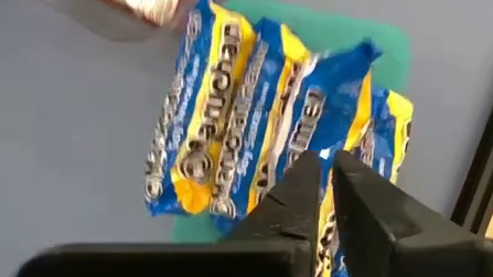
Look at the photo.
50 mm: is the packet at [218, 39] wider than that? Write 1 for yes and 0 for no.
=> 0
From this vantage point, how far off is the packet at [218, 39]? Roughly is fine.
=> 19 cm
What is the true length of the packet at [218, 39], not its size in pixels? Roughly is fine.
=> 11 cm
